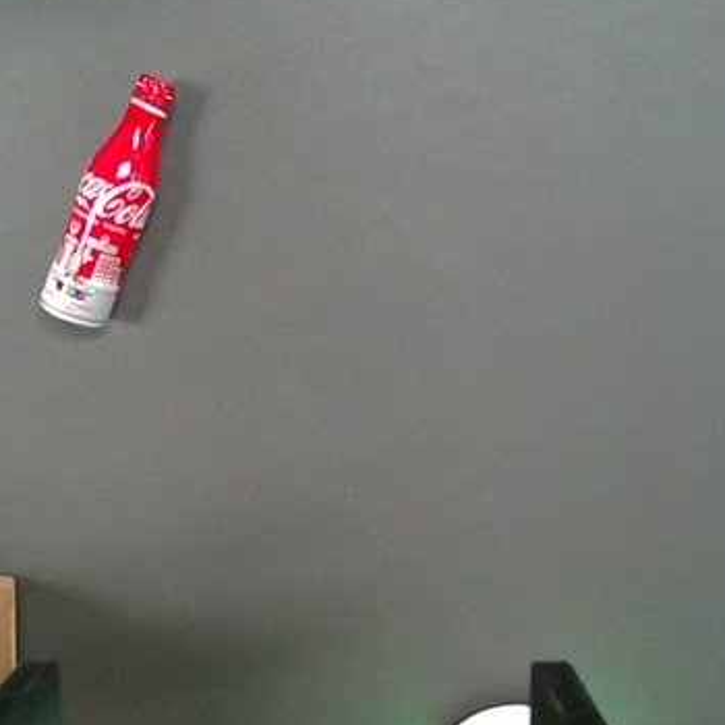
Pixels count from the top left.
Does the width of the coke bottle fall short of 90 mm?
Yes
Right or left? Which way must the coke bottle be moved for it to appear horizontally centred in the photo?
right
